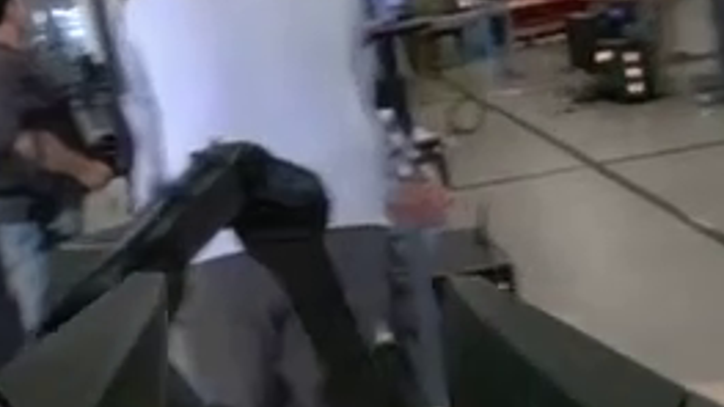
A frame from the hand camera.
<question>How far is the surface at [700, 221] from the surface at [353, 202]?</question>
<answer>roughly 2.92 m</answer>
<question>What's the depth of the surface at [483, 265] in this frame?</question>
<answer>The depth is 2.67 m.</answer>
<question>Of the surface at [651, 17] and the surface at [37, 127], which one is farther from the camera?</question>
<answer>the surface at [651, 17]</answer>
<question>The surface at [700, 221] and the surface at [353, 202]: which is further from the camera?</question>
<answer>the surface at [700, 221]</answer>
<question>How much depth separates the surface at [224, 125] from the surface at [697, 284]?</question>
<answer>By about 1.91 m.</answer>
